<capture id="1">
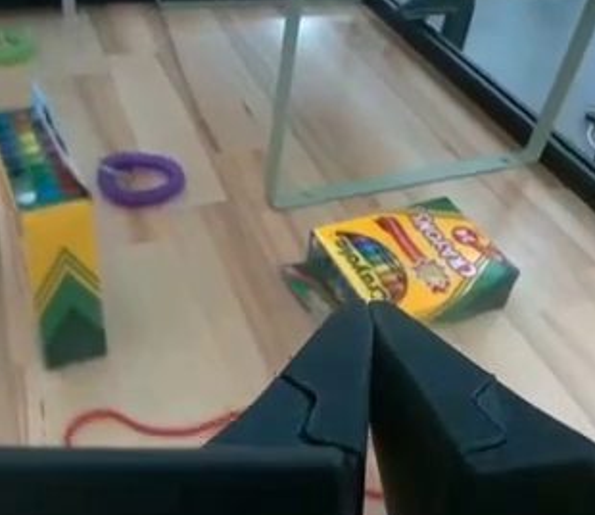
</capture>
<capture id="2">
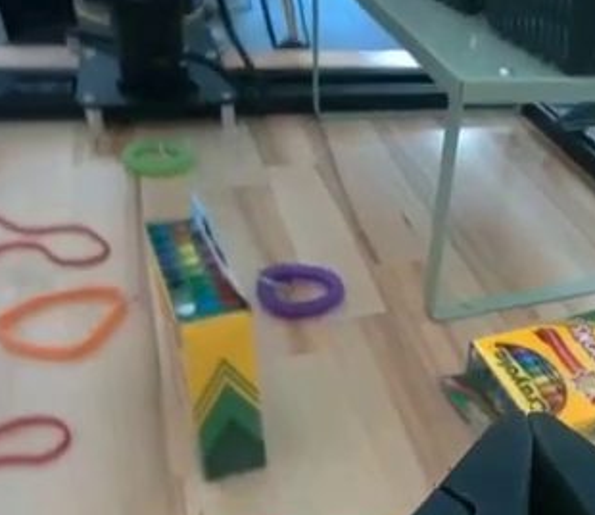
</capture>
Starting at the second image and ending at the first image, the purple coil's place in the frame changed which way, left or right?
left
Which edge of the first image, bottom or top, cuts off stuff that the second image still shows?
top
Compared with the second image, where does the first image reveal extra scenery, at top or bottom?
bottom
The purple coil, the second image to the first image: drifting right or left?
left
